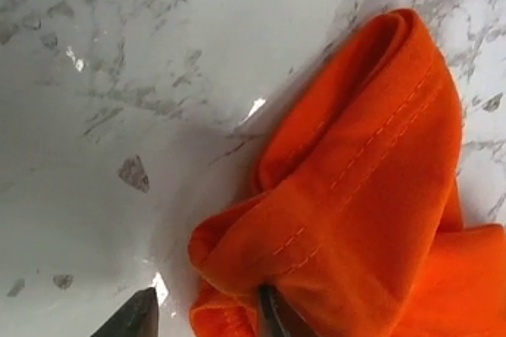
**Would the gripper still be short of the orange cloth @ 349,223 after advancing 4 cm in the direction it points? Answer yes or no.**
No

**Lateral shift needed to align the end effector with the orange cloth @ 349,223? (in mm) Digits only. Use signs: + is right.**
40

